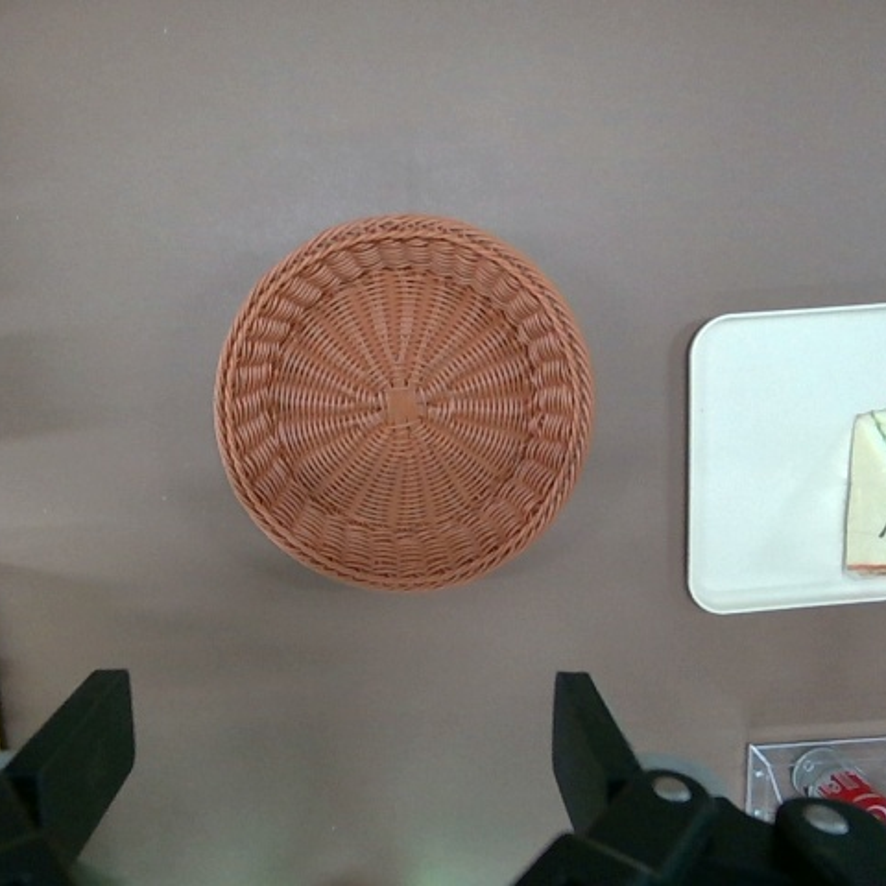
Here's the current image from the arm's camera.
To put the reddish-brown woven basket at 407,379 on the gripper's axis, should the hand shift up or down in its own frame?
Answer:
up
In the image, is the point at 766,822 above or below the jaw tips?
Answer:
below
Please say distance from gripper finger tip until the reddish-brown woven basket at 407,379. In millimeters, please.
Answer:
443 millimeters
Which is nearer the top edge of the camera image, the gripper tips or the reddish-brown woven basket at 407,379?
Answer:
the reddish-brown woven basket at 407,379
